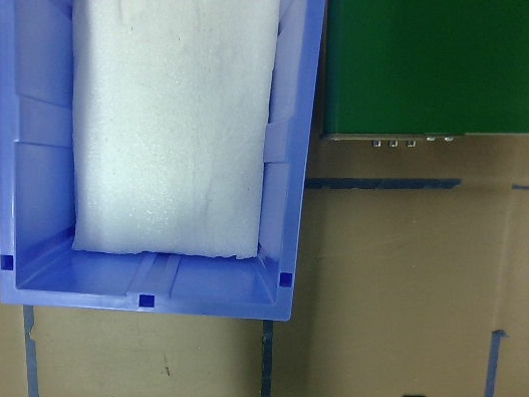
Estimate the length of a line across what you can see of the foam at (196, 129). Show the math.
Physical size ~ 16.1 cm
Endpoints: (73, 129), (264, 129)
Apparent size = 264 - 73 = 191 px
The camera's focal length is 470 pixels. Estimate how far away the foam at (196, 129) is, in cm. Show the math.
Depth = focal length * physical size / apparent size = 470 * 16.1 / 191 = 39.6 cm
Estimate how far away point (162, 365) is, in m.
0.475
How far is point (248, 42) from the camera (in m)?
0.382
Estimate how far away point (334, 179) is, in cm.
44.6
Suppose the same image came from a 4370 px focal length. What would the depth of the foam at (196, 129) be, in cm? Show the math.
Depth = focal length * physical size / apparent size = 4370 * 16.1 / 191 = 368.4 cm
